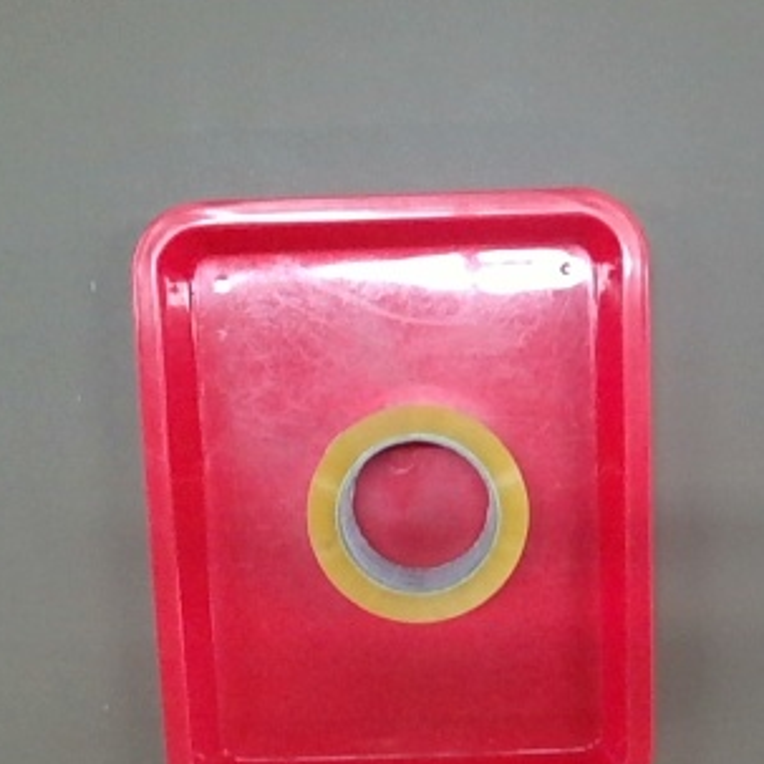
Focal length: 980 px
1. Sorting detections by x descending, would the tray seen at [243, 679] come before or after an object sitting exactly at the image centre?
after
2. Would the tray seen at [243, 679] overhang the gripper less than the tape does?
no
